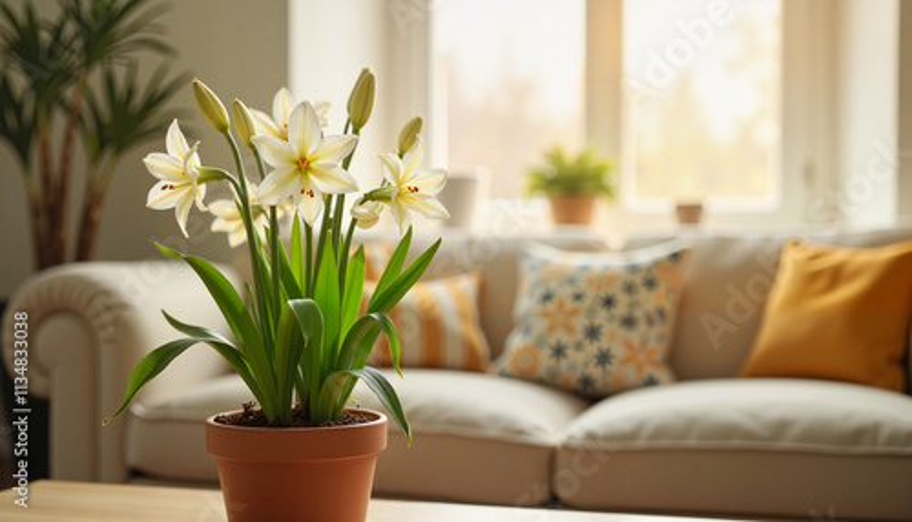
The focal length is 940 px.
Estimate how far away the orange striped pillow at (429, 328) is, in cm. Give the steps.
Opposite edges: (368, 359), (490, 359)
Actual span ~ 30.3 cm
Apparent span = 490 - 368 = 122 px
Distance from the camera = focal length * actual span / apparent span = 940 * 30.3 / 122 = 233.5 cm
